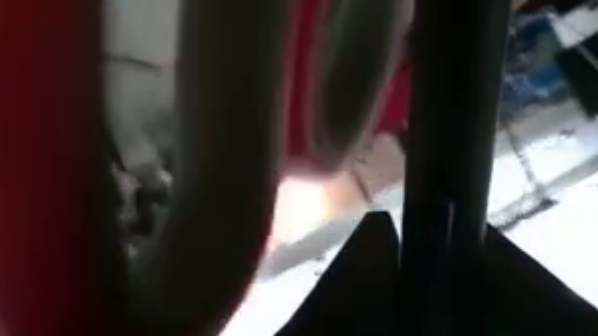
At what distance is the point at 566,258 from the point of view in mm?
3567

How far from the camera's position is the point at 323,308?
0.073 meters

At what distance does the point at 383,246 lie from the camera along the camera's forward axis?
0.303ft

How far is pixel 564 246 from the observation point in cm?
356.4

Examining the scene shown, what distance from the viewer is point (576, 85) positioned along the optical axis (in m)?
2.905
